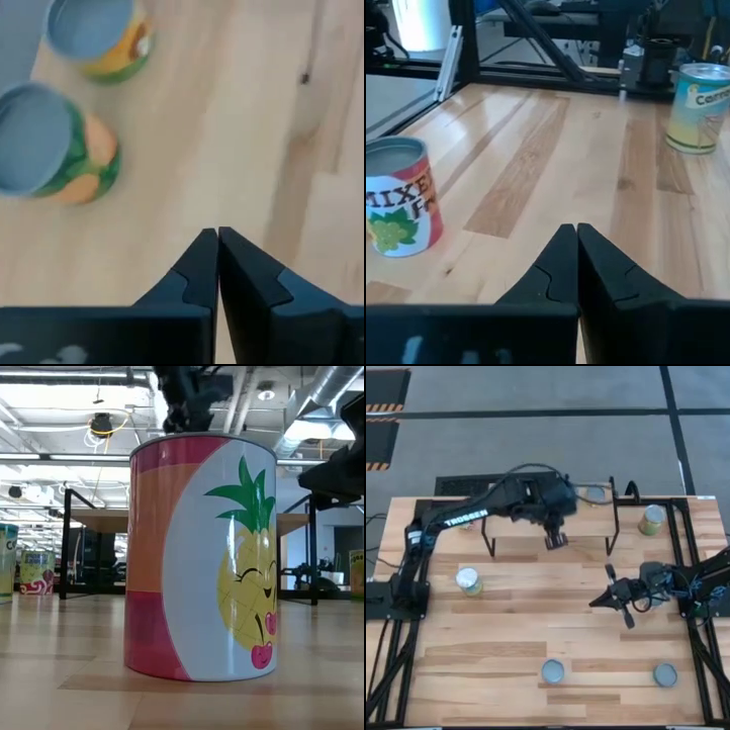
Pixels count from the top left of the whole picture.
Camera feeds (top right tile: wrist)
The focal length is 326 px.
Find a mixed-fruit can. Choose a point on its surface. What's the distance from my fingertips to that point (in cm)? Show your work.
Where the fingertips would meet: pixel (571, 238), depth ≈ 10.9 cm
Mixed-fruit can: pixel (394, 194), depth ≈ 24.4 cm
Forward = object depth − fingertip depth = 24.4 − 10.9 = 13.5 cm
Right of the fingertips ≈ -12.0 cm
Down from the fingertips ≈ -1.0 cm
Distance = √(forward² + right² + down²) = √(13.5² + (-12.0)² + (-1.0)²) = 18.1 cm
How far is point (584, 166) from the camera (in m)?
0.402
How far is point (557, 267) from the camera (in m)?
0.072
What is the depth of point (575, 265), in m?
0.074
